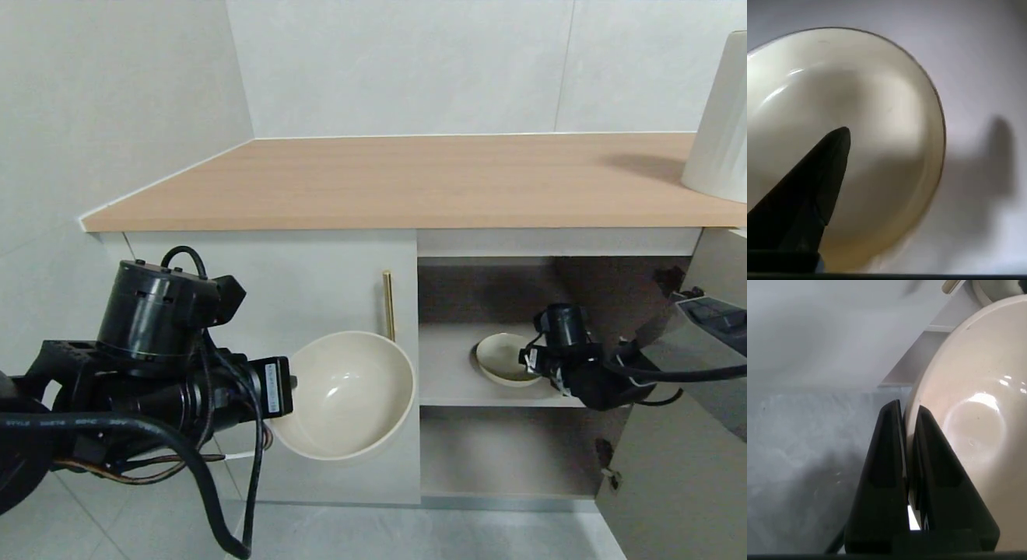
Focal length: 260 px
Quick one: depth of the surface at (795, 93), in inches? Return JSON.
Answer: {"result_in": 6.9}
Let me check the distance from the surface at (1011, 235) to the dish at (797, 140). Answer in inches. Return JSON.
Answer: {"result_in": 5.5}
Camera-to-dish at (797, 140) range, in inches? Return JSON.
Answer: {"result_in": 6.8}
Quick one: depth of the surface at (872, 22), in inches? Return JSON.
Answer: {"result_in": 7.8}
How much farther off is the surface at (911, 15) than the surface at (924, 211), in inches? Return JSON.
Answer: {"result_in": 1.8}
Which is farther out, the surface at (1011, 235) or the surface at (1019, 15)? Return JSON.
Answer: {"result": "surface at (1019, 15)"}
